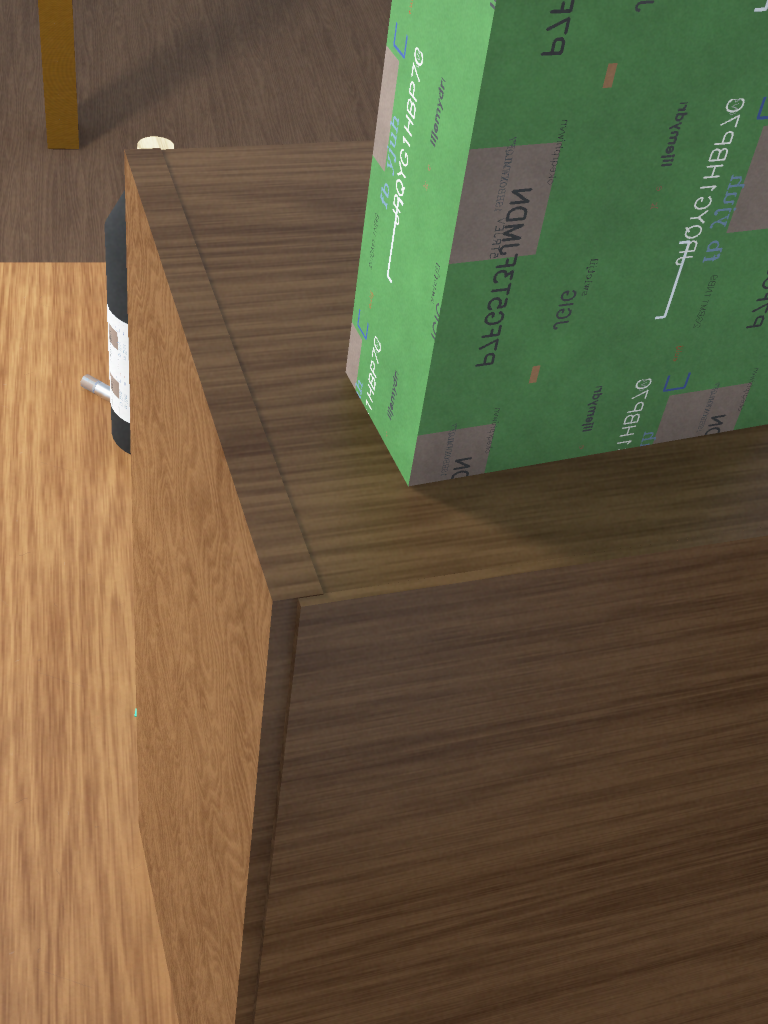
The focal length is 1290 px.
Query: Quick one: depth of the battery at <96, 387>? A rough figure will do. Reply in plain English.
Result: I'd estimate 130 cm.
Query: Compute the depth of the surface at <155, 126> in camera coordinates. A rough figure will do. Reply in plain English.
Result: The camera is 306 cm from the surface at <155, 126>.
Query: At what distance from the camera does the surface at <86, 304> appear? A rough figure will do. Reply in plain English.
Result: 142 cm.
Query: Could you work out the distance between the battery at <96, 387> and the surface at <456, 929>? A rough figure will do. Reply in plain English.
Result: Approximately 84 cm.
